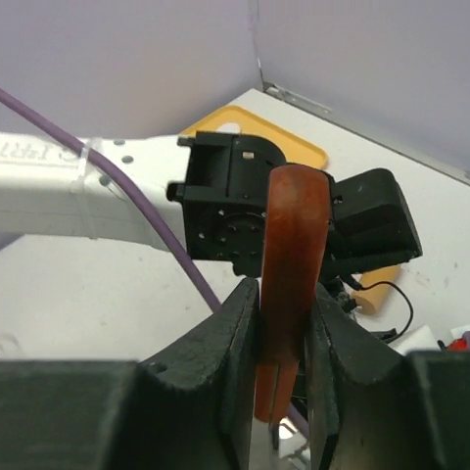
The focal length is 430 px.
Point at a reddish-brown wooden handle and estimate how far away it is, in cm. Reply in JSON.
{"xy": [300, 190], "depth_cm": 10.0}
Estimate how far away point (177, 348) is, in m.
0.084
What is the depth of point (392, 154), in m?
0.788
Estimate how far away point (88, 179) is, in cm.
24.7
